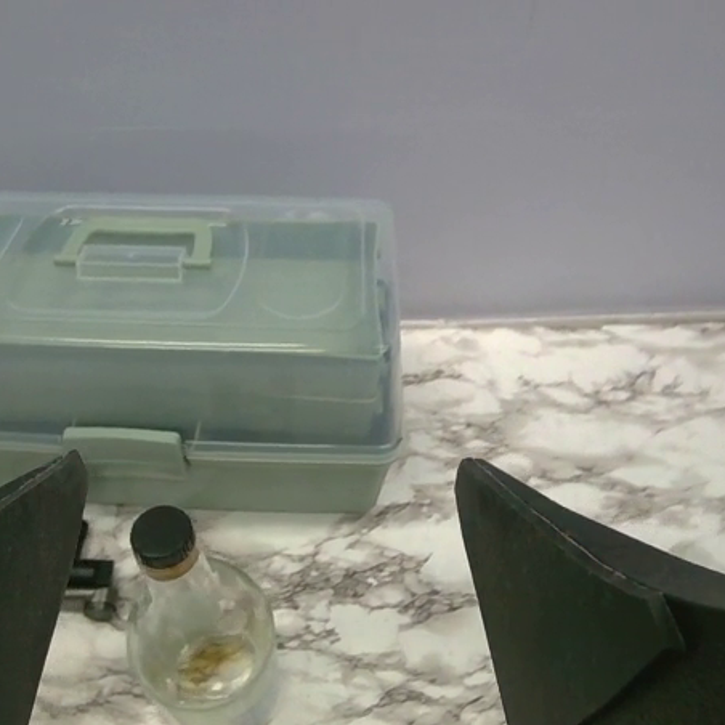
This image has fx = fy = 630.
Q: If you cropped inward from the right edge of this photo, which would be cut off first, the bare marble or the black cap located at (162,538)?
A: The bare marble
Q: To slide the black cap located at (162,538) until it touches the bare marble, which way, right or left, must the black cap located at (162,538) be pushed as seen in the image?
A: Right
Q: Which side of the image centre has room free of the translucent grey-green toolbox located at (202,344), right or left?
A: Right
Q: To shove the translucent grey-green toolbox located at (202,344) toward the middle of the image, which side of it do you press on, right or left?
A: Left
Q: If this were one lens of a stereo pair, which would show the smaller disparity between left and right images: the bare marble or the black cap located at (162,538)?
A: The bare marble
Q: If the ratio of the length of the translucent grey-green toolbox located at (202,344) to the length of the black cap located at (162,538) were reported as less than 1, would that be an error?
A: Yes
